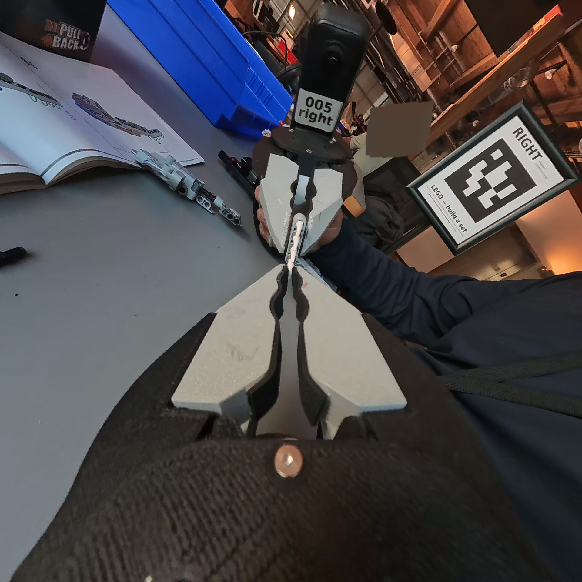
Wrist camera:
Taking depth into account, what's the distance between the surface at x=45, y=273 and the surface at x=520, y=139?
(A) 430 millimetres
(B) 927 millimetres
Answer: B
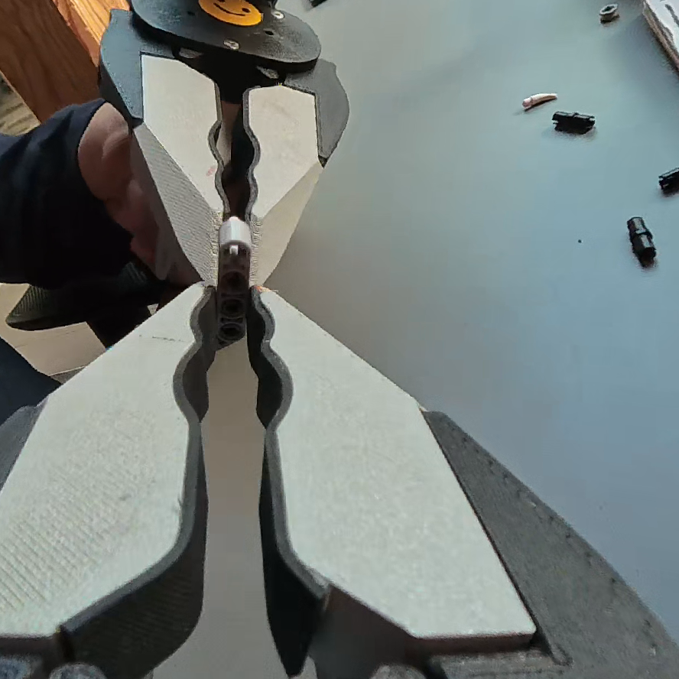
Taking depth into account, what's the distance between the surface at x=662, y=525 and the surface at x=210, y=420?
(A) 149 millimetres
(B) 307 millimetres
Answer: A
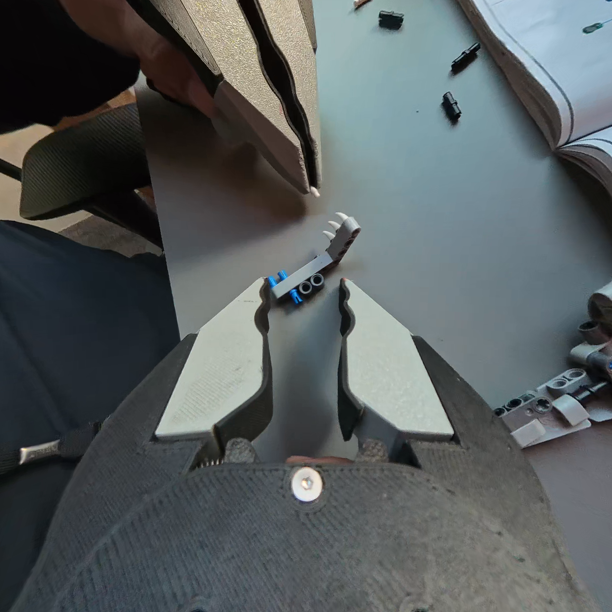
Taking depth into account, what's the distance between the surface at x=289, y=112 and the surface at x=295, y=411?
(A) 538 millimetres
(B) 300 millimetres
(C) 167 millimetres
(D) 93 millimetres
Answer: C
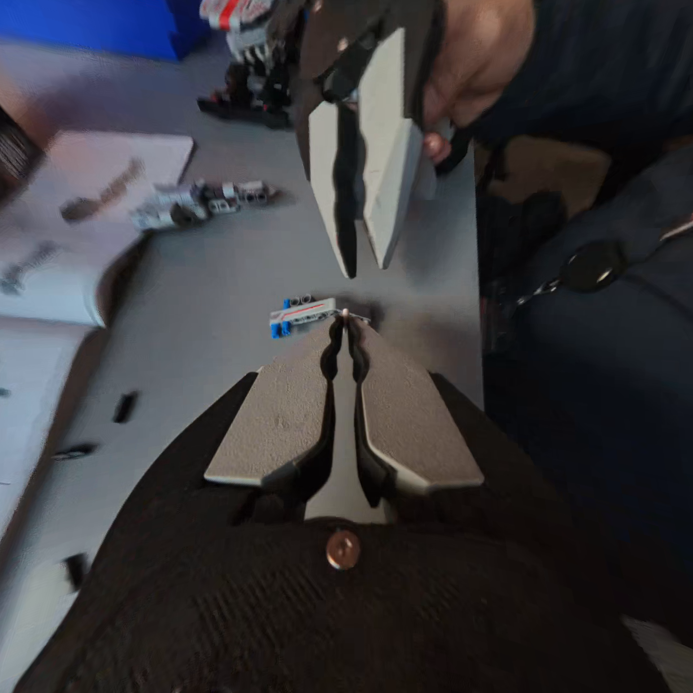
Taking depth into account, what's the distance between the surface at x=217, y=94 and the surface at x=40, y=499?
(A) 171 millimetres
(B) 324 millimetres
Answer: B
